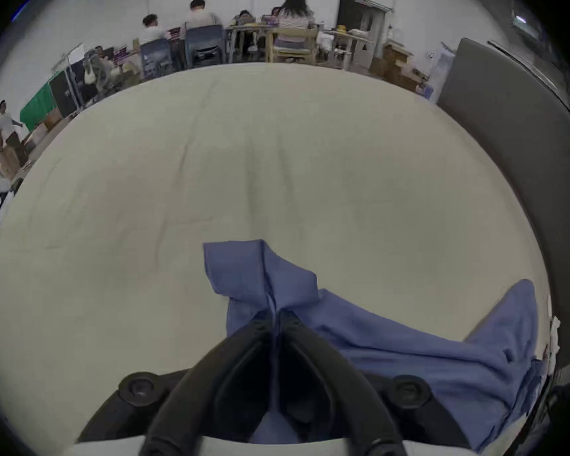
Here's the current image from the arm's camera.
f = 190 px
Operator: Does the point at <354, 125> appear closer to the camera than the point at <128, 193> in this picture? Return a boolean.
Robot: False
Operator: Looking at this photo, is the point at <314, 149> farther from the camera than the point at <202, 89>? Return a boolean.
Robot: False
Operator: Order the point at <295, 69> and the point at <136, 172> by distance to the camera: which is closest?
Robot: point at <136, 172>
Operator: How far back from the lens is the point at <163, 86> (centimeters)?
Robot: 44.4
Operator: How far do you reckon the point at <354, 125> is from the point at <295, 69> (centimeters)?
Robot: 49.5
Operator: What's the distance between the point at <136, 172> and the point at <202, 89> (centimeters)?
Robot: 33.4
